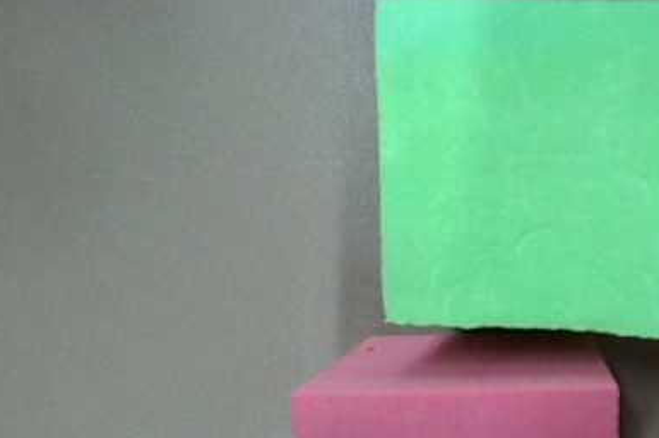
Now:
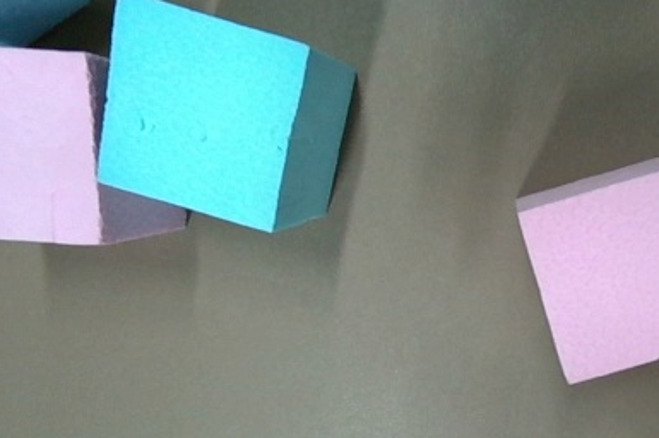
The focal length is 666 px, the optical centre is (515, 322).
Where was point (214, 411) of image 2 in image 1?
out of view
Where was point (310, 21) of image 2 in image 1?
out of view
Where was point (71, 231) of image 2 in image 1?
out of view
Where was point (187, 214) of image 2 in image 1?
out of view
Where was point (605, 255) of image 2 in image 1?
out of view
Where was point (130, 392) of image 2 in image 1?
out of view
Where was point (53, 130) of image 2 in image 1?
out of view
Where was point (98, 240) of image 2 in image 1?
out of view
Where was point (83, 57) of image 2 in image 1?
out of view
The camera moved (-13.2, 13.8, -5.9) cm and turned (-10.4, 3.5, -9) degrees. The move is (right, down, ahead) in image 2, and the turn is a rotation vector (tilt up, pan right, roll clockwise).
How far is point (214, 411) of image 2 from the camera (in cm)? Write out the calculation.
Match in image 1: out of view, so can't triangulate
Estimated depth: about 29.5 cm
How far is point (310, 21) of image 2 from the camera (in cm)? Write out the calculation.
Match in image 1: out of view, so can't triangulate
Estimated depth: about 25.5 cm
